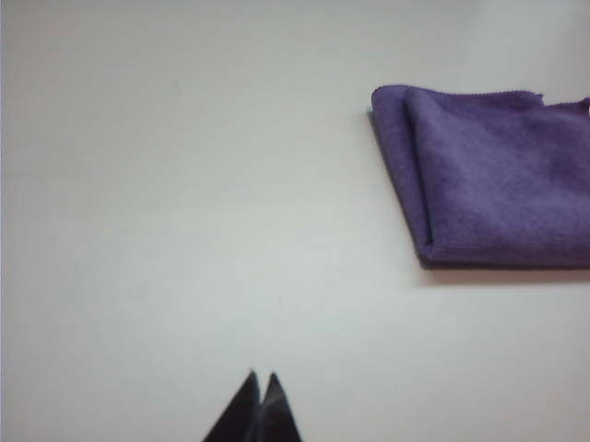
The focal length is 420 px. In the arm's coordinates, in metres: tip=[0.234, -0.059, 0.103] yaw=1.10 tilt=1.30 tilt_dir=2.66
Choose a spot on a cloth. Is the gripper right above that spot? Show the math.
Cloth: pixel (489, 175)
Where the gripper would land: below the picture
Error right in the picture ≈ 0.129 m
Error up in the picture ≈ 0.170 m
Picture right, in the arm's axes = (cos(yaw), sin(yaw)) = (cos(1.10), sin(1.10)) = (0.454, 0.891)
Picture up, in the arm's axes = (-sin(yaw), cos(yaw)) = (-0.891, 0.454)
Move = error right × picture right + error up × picture up = 0.129 × (0.454, 0.891) + 0.170 × (-0.891, 0.454) = (-0.093, 0.192) m
Target = tip + move = (0.234, -0.059) + (-0.093, 0.192) = (0.141, 0.133) m
Distance to move = √((-0.093)² + 0.192²) = 0.213 m
Lined up (within 0.02 m)? 0.213 ≥ 0.02, so no
